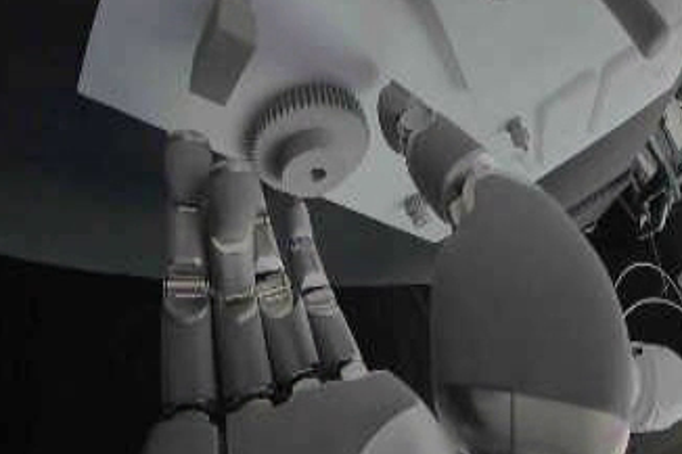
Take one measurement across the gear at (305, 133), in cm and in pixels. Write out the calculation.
Actual size ~ 5.2 cm
Endpoints: (270, 97), (348, 176)
Apparent size = sqrt((348 - 270)**2 + (176 - 97)**2) = 111 px
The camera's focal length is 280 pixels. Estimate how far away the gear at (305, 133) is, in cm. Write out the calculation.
Depth = focal length * actual size / apparent size = 280 * 5.2 / 111 = 13.1 cm
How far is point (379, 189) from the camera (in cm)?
21.8
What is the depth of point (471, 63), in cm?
11.9
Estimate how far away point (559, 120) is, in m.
0.200
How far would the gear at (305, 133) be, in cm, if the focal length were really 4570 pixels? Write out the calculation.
Depth = focal length * actual size / apparent size = 4570 * 5.2 / 111 = 214.1 cm
